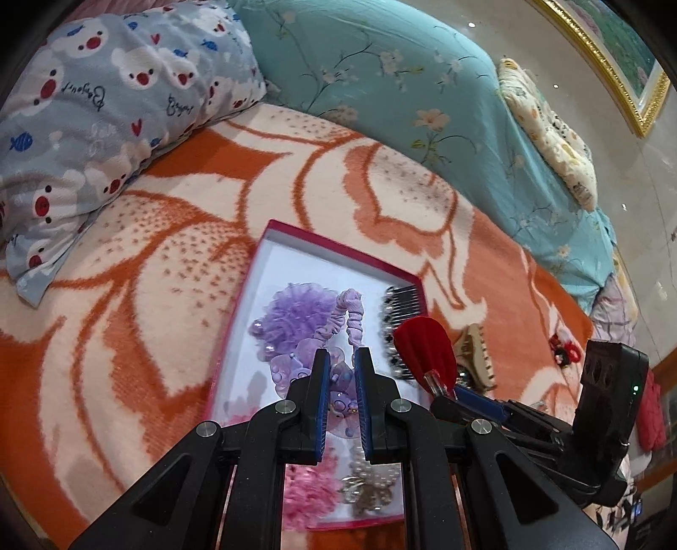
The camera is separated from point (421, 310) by 12 inches.
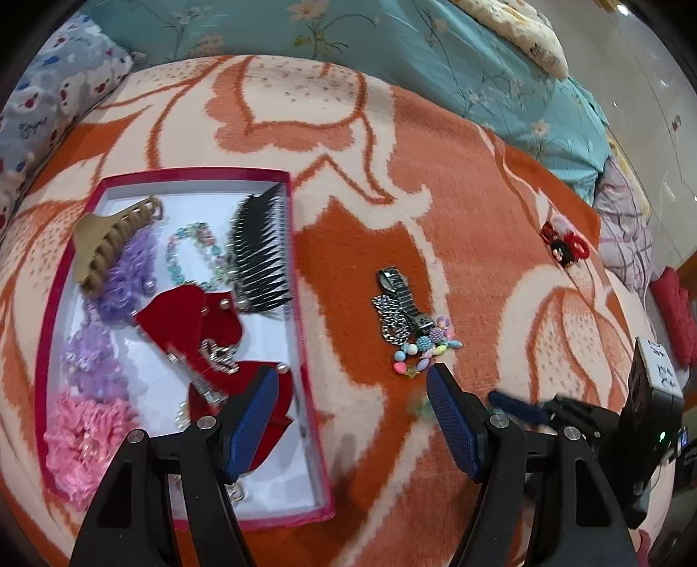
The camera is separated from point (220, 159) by 10 inches.
